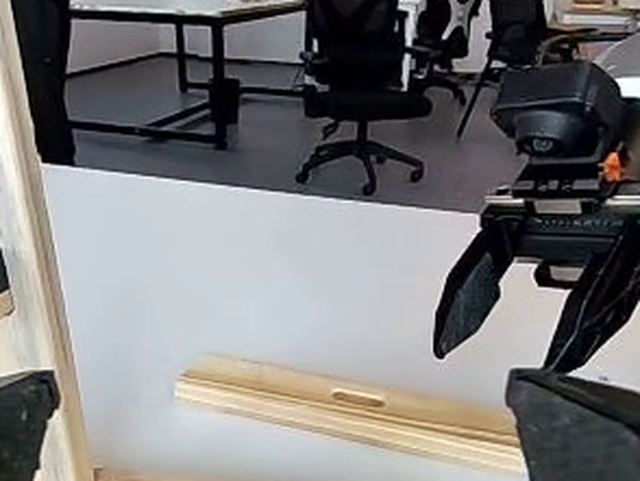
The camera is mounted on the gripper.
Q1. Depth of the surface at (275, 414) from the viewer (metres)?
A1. 0.382

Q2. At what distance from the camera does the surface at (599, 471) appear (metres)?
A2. 0.071

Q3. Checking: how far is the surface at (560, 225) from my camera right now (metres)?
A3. 0.327

